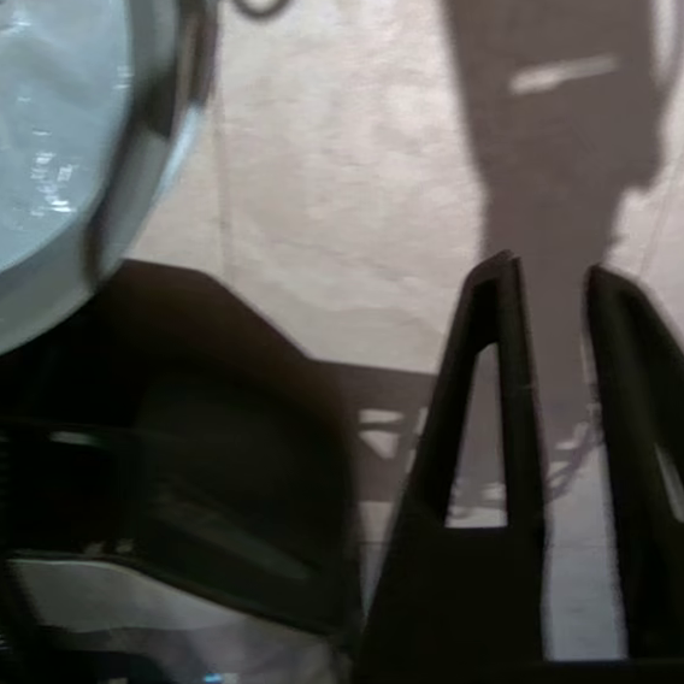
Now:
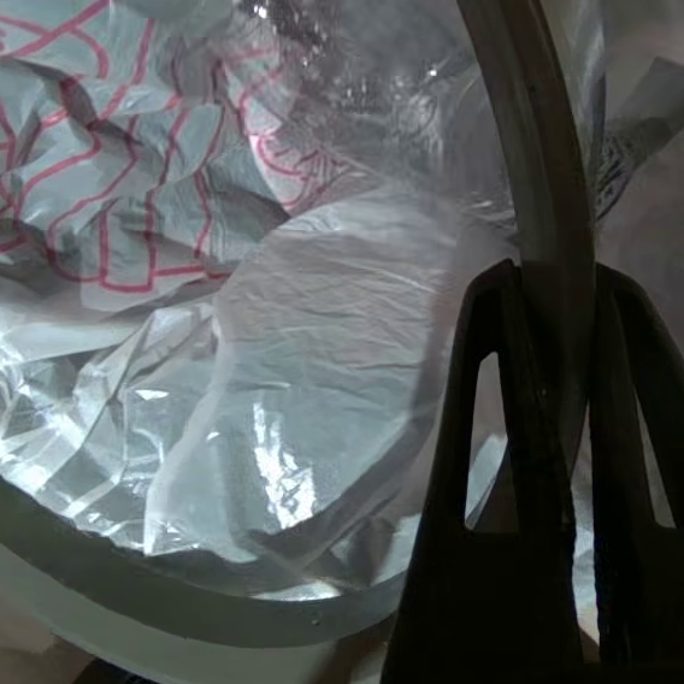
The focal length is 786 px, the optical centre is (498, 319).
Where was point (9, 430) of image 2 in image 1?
out of view
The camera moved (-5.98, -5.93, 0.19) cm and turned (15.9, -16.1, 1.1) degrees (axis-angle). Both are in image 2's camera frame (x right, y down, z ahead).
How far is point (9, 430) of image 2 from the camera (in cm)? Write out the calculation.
Same point in image 1: out of view, so can't triangulate
Estimated depth ≈ 21.4 cm
